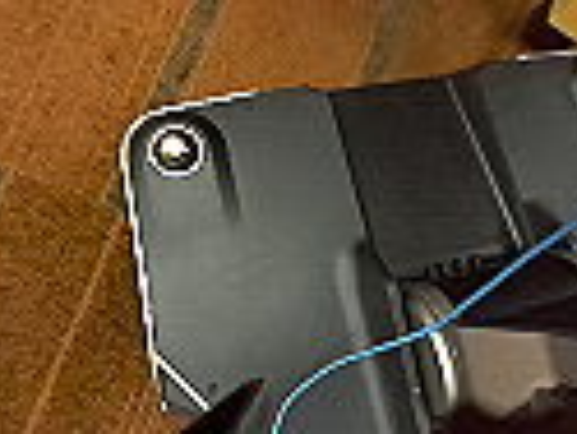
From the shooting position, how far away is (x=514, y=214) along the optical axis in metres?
0.470

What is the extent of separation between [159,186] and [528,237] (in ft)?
1.344

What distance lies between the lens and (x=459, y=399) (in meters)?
0.323

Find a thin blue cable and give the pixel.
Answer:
(482, 293)

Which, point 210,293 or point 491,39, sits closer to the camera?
point 210,293

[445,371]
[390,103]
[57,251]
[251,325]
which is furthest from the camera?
[57,251]

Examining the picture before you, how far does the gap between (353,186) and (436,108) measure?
15.4cm

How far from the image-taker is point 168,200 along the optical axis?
430 millimetres

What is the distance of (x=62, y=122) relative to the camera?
2.302ft

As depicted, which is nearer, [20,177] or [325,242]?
[325,242]

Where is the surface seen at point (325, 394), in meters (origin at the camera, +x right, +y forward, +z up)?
(0.035, 0.394, -0.168)

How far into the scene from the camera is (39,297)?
0.669 meters

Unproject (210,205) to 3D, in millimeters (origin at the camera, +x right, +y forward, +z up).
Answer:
(-78, 432, 12)

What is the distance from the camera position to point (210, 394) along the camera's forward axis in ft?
1.307

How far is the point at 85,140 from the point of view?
2.281 ft

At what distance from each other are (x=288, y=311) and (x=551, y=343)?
23.5 centimetres

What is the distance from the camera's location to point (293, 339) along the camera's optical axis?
408 millimetres

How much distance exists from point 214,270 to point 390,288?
174 mm
